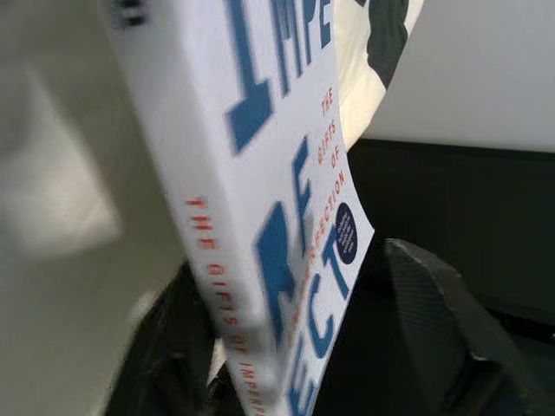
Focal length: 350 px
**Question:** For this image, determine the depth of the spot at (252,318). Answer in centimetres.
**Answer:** 8 cm

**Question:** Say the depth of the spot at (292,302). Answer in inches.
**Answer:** 4 in

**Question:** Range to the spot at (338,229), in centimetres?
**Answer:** 16 cm

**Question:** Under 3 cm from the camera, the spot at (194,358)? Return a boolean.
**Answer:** false

